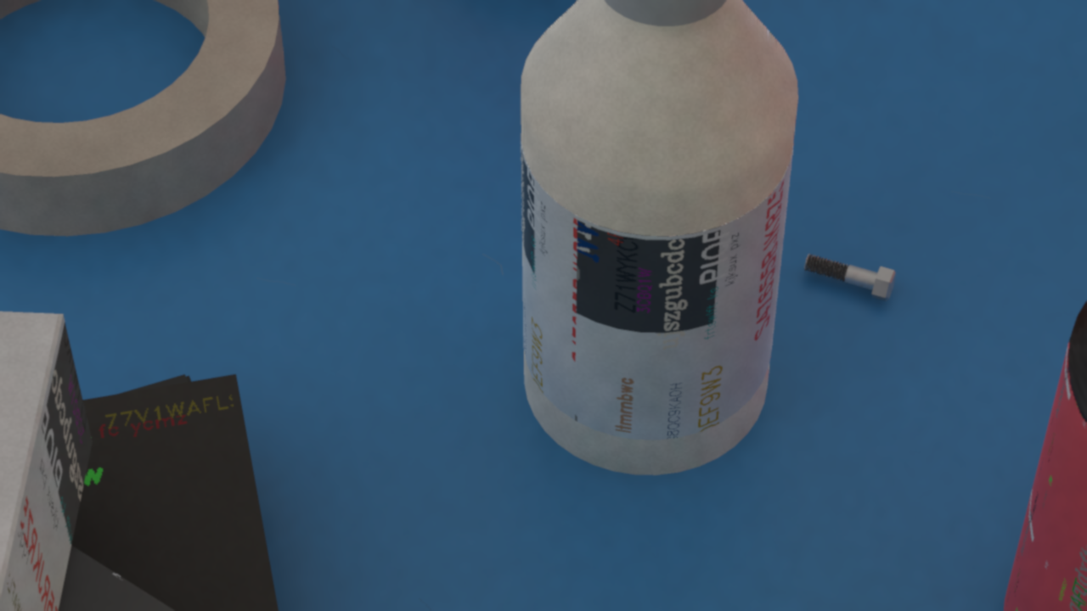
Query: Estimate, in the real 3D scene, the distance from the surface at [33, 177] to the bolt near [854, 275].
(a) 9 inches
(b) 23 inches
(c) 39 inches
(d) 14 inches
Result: (a)
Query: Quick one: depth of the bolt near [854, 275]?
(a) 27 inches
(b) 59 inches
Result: (a)
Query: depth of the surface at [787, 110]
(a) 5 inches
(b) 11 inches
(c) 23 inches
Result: (c)
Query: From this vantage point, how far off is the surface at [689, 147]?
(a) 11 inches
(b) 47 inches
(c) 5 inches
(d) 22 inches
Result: (d)
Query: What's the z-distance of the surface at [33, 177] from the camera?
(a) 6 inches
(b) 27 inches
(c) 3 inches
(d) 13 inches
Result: (b)
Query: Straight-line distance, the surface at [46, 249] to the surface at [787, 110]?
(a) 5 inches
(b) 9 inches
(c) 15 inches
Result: (b)
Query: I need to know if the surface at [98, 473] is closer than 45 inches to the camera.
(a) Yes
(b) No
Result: (a)
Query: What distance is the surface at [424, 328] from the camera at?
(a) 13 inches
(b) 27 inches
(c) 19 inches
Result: (b)
